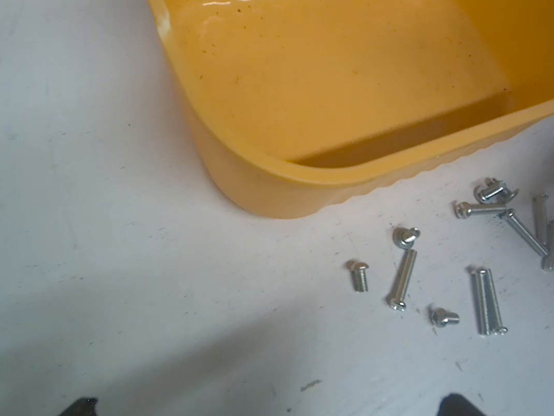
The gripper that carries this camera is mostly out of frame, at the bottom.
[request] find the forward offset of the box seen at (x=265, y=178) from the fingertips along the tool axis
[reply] 4.9 cm
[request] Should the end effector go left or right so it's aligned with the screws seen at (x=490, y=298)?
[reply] Right
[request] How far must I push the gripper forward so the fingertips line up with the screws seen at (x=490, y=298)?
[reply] 8.6 cm
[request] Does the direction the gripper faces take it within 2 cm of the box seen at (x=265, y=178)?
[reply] Nope
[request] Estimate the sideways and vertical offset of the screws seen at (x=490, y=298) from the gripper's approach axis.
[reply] Right by 11.8 cm and down by 3.5 cm
